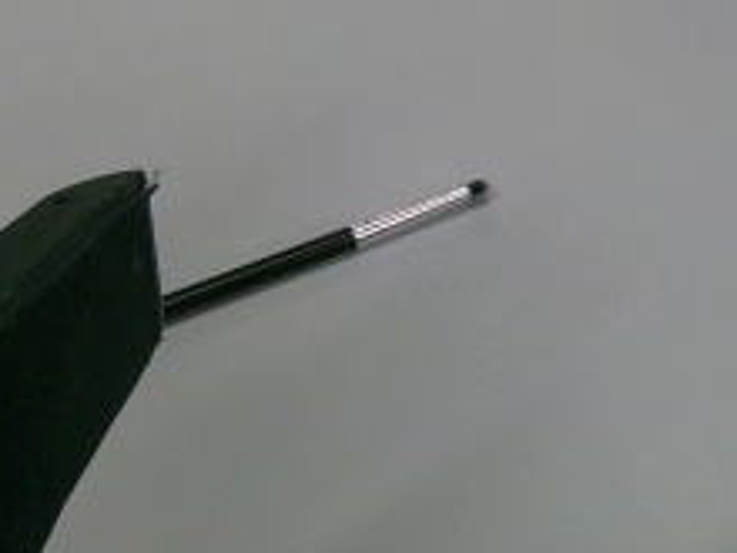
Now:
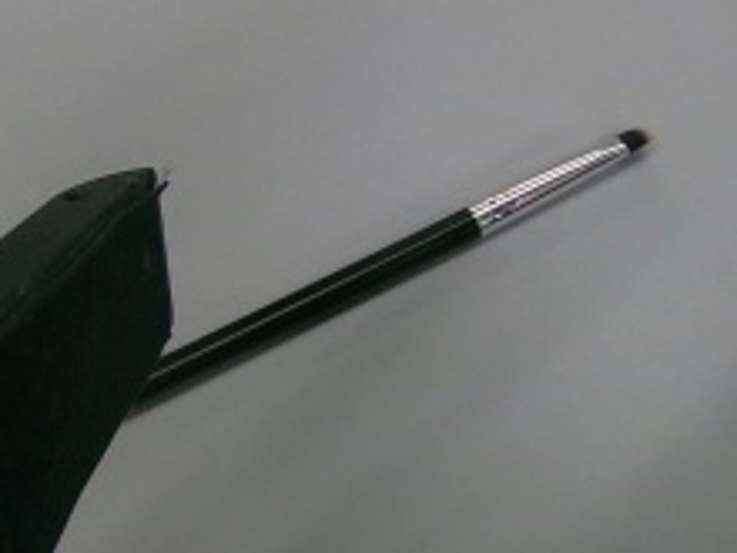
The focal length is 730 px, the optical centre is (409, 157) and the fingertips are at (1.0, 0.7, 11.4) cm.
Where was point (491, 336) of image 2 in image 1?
[354, 318]
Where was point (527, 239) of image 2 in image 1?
[391, 254]
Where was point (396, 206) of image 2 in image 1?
[299, 224]
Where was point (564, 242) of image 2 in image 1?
[417, 256]
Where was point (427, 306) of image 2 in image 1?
[310, 296]
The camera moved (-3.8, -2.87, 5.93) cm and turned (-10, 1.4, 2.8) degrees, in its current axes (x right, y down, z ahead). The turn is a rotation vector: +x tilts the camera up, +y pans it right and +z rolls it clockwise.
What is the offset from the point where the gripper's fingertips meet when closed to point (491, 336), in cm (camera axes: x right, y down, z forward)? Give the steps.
Match in image 1: (354, 318)
Lens distortion: small
With the camera's turn undone = (354, 318) rotated by (10, -1.4, -2.8) degrees = (342, 191)
Disparity in x = 342 - 491 = -149 px
Pixels from centre = 342 - 409 = -67 px
Depth = (focal length · move right - pixels from centre · move ahead) / disparity = (730 · (-3.8) - (-67) · 5.93) / (-149) = (-2774 - (-397.31)) / (-149) = -2376.69 / (-149) = 16.0 cm
Right of the camera = (x - centre x) · depth / focal length = (491 - 409) · 16.0 / 730 = 1.8 cm
Down from the camera = (y - centre y) · depth / focal length = (336 - 157) · 16.0 / 730 = 3.9 cm
From the fingertips = (right, down, depth) - fingertips = (1.8, 3.9, 16.0) - (1.0, 0.7, 11.4) = (0.8, 3.2, 4.6) cm
Would closing now pinch that exact spot? no
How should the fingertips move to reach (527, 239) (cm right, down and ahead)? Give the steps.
Match in image 1: (391, 254)
Lens distortion: small
With the camera's turn undone = (391, 254) rotated by (10, -1.4, -2.8) degrees = (375, 127)
Disparity in x = 375 - 527 = -152 px
Pixels from centre = 375 - 409 = -34 px
Depth = (focal length · move right - pixels from centre · move ahead) / disparity = (730 · (-3.8) - (-34) · 5.93) / (-152) = (-2774 - (-201.62)) / (-152) = -2572.38 / (-152) = 16.9 cm
Right of the camera = (x - centre x) · depth / focal length = (527 - 409) · 16.9 / 730 = 2.7 cm
Down from the camera = (y - centre y) · depth / focal length = (239 - 157) · 16.9 / 730 = 1.9 cm
From the fingertips = (right, down, depth) - fingertips = (2.7, 1.9, 16.9) - (1.0, 0.7, 11.4) = (1.7, 1.2, 5.5) cm
Would closing now pinch that exact spot? no
